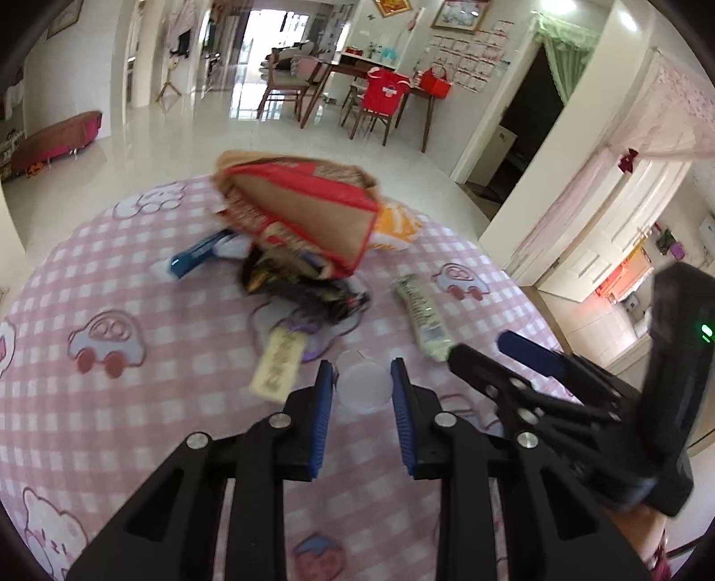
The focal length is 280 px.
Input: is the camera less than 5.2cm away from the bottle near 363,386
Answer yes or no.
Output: no
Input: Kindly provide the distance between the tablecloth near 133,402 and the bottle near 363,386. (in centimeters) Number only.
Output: 12.5
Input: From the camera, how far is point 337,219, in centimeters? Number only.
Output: 14.4
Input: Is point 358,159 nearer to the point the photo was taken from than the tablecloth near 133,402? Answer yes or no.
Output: no
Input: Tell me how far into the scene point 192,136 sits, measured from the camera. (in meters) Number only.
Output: 1.660
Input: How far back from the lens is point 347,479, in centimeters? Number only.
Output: 12.1
